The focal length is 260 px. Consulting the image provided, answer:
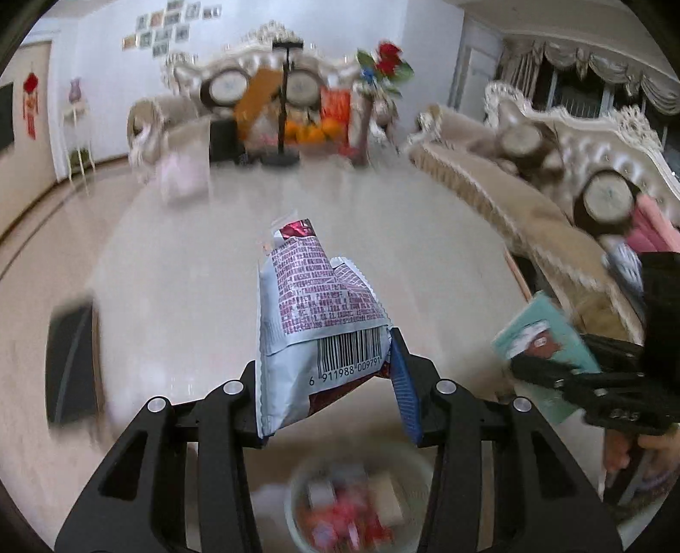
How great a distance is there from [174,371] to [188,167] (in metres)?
0.37

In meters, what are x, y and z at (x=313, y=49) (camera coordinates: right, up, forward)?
(-0.219, 1.870, 1.571)

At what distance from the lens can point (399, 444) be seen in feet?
0.55

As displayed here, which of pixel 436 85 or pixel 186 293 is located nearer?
pixel 186 293

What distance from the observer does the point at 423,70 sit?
86.76 inches

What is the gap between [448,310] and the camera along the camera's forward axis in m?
0.28

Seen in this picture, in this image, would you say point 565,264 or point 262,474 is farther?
point 565,264

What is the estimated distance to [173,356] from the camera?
19.1 cm

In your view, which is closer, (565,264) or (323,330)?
(323,330)

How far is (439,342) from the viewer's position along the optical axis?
0.809 feet

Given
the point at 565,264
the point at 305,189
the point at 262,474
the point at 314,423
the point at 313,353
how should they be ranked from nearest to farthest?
the point at 313,353, the point at 262,474, the point at 314,423, the point at 305,189, the point at 565,264

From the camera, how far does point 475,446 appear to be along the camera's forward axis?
50 millimetres

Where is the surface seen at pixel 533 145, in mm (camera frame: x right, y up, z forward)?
(1066, 721, 1026)

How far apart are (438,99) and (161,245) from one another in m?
3.28

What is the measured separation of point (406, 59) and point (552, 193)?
221.6 cm

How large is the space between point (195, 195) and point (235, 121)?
29.6 centimetres

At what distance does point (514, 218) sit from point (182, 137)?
1714 mm

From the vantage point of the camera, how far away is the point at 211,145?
582 millimetres

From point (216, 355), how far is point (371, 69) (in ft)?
2.23

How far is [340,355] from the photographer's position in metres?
0.09

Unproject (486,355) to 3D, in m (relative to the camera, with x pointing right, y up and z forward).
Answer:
(0.153, -0.083, 0.238)

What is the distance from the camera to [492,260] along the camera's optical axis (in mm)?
385

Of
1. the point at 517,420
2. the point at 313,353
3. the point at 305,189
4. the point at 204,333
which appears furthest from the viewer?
the point at 305,189
